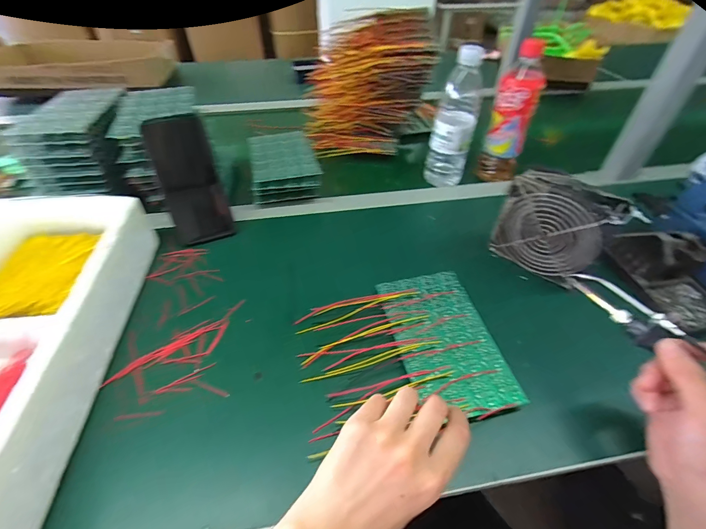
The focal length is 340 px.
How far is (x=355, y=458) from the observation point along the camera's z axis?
22.7 centimetres

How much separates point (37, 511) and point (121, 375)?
118 millimetres

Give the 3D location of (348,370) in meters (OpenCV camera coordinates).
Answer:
(-0.005, 0.112, 0.362)

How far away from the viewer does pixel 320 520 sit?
0.217 meters

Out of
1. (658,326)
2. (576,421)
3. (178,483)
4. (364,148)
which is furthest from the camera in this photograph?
(364,148)

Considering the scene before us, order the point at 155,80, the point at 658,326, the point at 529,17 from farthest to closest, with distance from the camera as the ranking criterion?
the point at 155,80 → the point at 529,17 → the point at 658,326

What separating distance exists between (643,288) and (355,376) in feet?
1.218

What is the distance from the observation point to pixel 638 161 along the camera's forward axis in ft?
1.947

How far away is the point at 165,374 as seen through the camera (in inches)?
14.09

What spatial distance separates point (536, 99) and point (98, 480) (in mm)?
705

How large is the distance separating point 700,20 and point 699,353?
1.730 feet

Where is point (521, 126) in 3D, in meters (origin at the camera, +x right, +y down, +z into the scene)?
(0.275, -0.225, 0.561)

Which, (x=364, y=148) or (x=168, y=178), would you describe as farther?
(x=364, y=148)

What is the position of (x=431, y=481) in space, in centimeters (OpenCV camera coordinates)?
(4.9, 13.7, 21.7)

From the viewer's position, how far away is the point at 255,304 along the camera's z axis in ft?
1.388

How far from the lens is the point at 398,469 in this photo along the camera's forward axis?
218 mm

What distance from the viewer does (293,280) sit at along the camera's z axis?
0.459 meters

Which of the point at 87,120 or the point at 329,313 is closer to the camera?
the point at 329,313

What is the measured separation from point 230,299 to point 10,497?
0.242 meters

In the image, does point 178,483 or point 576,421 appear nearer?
point 178,483

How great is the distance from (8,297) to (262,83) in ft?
5.932

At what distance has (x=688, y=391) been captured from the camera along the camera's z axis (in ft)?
0.860

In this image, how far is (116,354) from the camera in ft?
1.229
